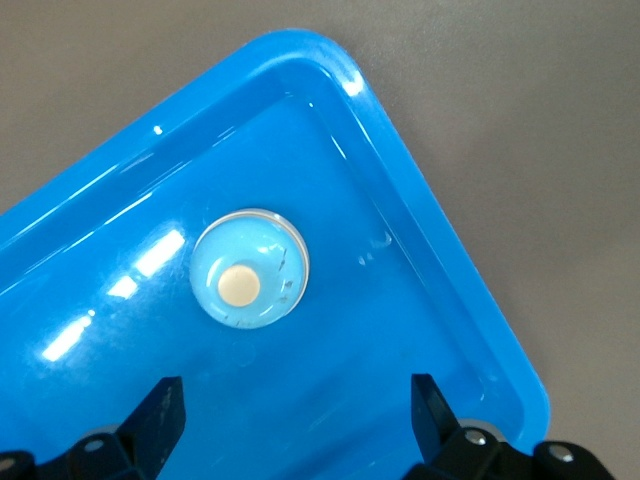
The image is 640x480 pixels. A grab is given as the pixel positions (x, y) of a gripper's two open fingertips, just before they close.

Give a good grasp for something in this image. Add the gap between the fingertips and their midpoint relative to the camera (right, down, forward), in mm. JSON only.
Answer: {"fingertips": [[188, 221], [313, 308]], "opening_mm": 82, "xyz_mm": [-38, 13, 209]}

